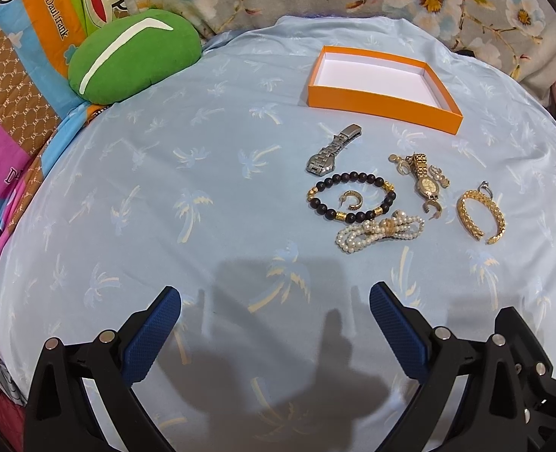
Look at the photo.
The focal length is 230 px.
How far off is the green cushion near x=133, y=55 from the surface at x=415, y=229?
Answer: 61.3 centimetres
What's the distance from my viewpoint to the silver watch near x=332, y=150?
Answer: 21.4 centimetres
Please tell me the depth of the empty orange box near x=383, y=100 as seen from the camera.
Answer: 22.5 centimetres
